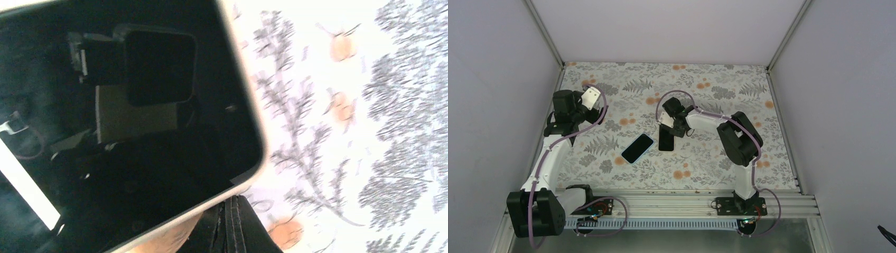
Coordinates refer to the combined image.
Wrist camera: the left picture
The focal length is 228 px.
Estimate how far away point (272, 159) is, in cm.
9.9
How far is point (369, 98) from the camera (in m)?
0.108
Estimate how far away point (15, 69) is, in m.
0.062
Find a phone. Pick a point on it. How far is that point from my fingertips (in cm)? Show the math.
Where the fingertips would meet: at (229, 208), depth ≈ 9.5 cm
Phone: at (132, 120), depth ≈ 7.4 cm
Ahead = object depth - fingertip depth = 7.4 - 9.5 = -2.1 cm
Right of the fingertips ≈ -3.2 cm
Down from the fingertips ≈ -3.6 cm
Distance = √(ahead² + right² + down²) = √((-2.1)² + (-3.2)² + (-3.6)²) = 5.3 cm
